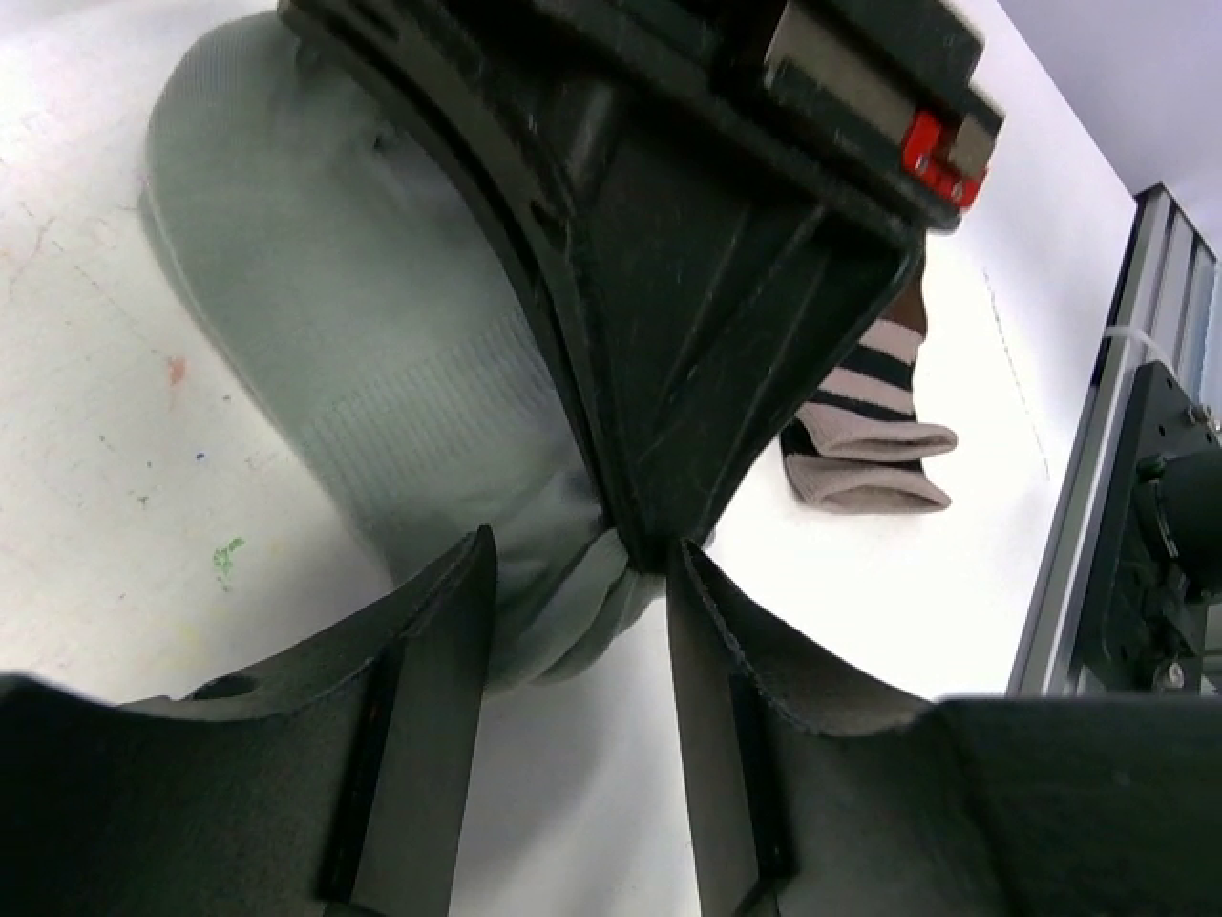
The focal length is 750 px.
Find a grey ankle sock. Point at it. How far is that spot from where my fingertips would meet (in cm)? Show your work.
Where the fingertips would meet: at (578, 552), depth ≈ 14.9 cm
Grey ankle sock: at (312, 237), depth ≈ 16.8 cm
Ahead = object depth - fingertip depth = 16.8 - 14.9 = 1.9 cm
Right of the fingertips ≈ -6.1 cm
Down from the fingertips ≈ -6.9 cm
Total distance = sqrt(ahead^2 + right^2 + down^2) = sqrt(1.9^2 + (-6.1)^2 + (-6.9)^2) = 9.4 cm
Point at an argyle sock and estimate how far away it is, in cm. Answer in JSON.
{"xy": [854, 444], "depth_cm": 23.0}
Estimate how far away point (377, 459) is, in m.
0.158
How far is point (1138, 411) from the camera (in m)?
0.367
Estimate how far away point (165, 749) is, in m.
0.044
